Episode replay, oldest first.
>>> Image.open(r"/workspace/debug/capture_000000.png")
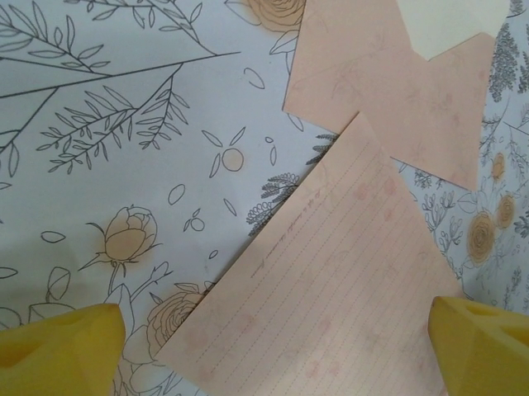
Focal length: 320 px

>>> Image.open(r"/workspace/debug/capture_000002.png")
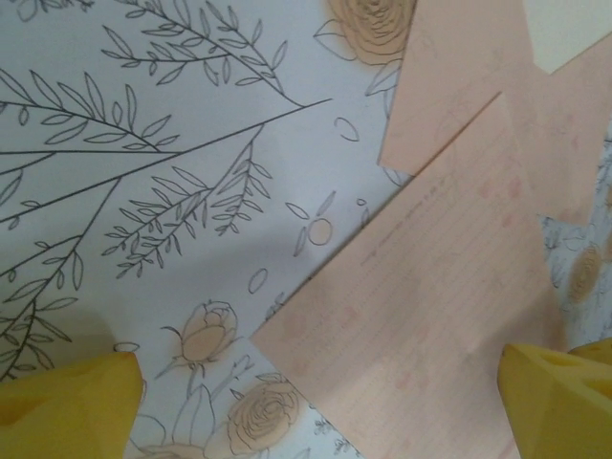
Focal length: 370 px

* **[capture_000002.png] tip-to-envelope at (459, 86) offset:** Right by 2.2 inches, up by 2.3 inches, forward by 3.2 inches
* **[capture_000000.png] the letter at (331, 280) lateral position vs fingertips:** Right by 1.2 inches
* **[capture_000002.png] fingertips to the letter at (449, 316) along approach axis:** 2.6 inches
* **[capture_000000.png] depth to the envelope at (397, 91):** 6.8 inches
